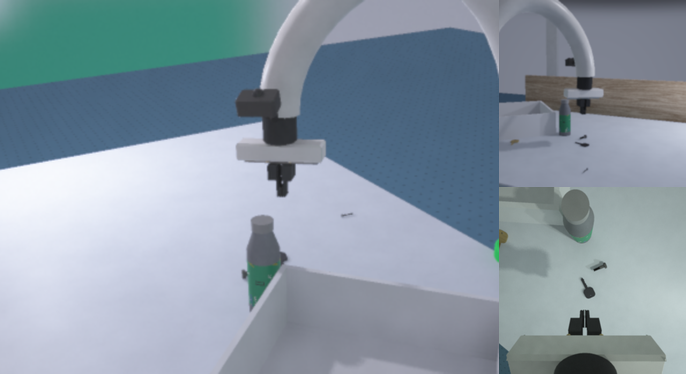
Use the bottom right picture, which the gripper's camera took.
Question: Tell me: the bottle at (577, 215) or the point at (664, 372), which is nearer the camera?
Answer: bottle at (577, 215)

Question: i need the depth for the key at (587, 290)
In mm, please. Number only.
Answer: 276

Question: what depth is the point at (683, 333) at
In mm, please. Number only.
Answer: 317

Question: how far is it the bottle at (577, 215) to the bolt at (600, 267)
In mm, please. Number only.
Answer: 151

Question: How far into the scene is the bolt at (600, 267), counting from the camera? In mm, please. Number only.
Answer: 258

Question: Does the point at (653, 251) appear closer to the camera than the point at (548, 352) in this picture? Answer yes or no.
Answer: no

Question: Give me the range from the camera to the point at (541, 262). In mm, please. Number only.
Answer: 258

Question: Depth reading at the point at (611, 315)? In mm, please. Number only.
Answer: 297

